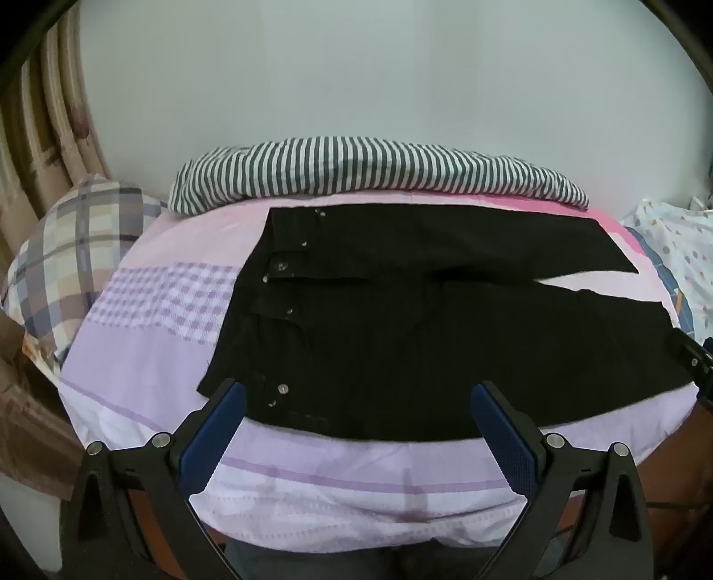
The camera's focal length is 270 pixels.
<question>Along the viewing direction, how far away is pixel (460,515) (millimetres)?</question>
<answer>164 millimetres.</answer>
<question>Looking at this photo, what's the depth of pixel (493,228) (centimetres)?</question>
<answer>41.6 centimetres.</answer>
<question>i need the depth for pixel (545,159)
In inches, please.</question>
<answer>21.1 inches.</answer>
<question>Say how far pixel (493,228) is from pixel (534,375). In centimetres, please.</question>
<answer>27.0 centimetres.</answer>
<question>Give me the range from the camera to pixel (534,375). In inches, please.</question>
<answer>9.6 inches.</answer>
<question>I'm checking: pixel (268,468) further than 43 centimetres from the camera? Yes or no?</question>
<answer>No.</answer>
